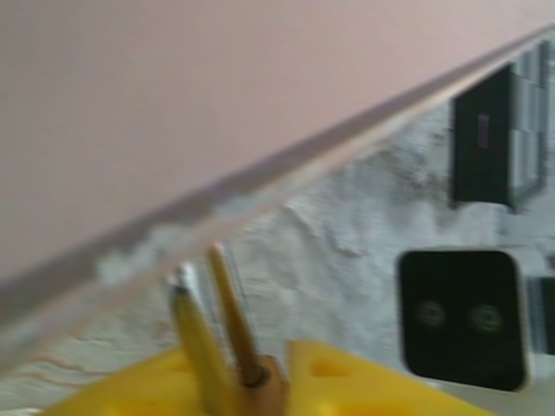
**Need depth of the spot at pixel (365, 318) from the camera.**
30.0 centimetres

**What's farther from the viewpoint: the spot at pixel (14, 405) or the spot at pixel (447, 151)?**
The spot at pixel (447, 151)

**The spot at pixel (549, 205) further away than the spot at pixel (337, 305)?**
Yep

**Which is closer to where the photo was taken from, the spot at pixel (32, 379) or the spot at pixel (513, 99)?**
The spot at pixel (32, 379)

